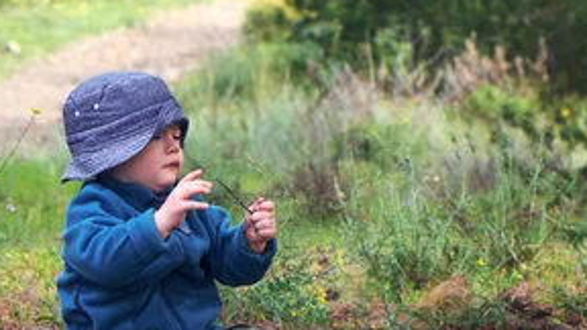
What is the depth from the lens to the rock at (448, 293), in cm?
493.8
